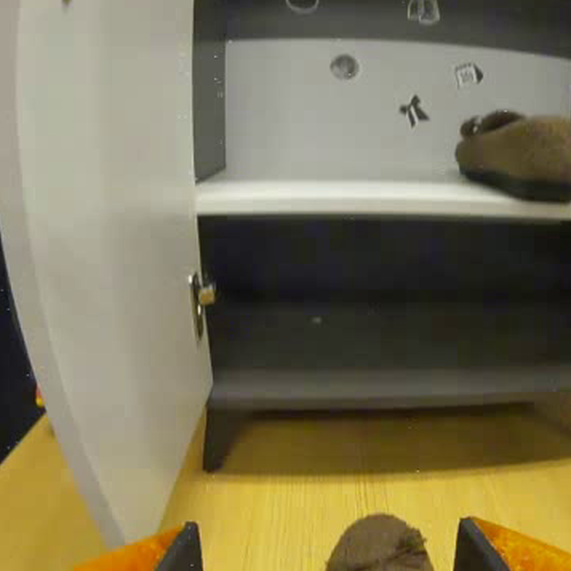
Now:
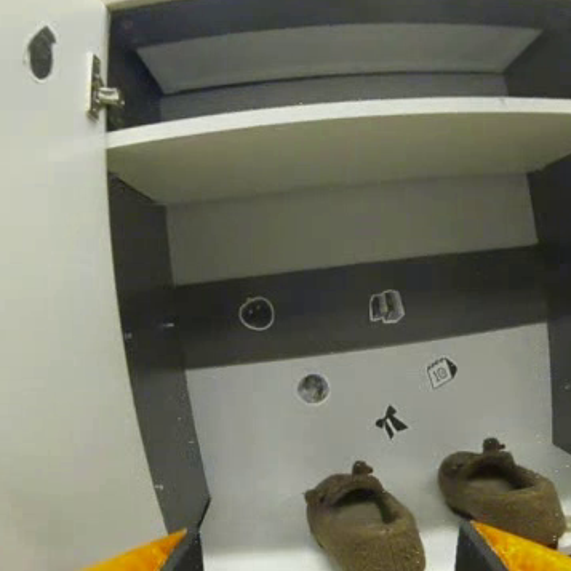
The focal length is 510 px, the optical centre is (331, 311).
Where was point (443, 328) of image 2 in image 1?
[474, 38]
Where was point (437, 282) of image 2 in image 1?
[474, 2]
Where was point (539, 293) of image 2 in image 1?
[567, 32]
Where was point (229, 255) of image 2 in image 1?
out of view
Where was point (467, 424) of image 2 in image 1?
hidden
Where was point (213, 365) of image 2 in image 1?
[253, 38]
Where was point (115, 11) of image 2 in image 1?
out of view
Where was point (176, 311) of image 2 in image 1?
out of view
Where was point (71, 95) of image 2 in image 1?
out of view
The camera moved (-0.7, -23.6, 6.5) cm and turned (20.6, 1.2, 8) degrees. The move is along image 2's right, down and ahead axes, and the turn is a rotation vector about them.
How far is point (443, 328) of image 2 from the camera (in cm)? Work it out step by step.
Match in image 1: (474, 38)
Lens distortion: too large to triangulate
Depth by eye ≈ 65.8 cm
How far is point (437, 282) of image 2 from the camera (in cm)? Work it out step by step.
Match in image 1: (474, 2)
Lens distortion: too large to triangulate
Depth by eye ≈ 65.8 cm
